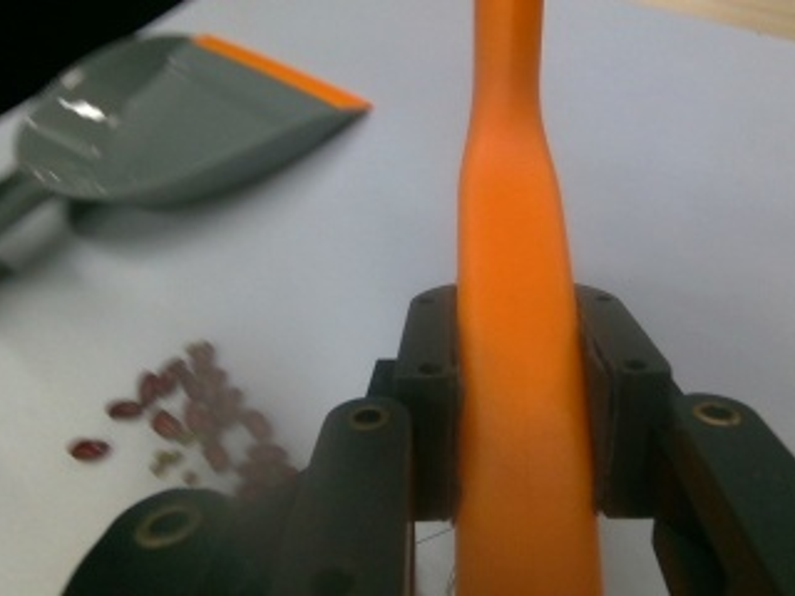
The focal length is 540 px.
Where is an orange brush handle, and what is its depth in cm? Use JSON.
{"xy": [527, 552], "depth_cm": 6.9}
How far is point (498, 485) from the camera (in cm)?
7.4
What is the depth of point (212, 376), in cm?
22.1
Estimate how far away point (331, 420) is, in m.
0.070
